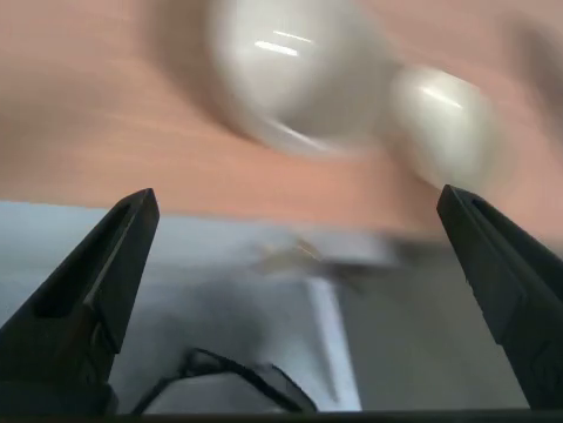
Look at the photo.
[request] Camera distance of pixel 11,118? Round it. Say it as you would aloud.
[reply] Twenty-one centimetres
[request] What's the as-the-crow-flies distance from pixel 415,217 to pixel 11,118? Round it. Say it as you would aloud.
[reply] Thirty centimetres
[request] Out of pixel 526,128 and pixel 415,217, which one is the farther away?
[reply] Pixel 526,128
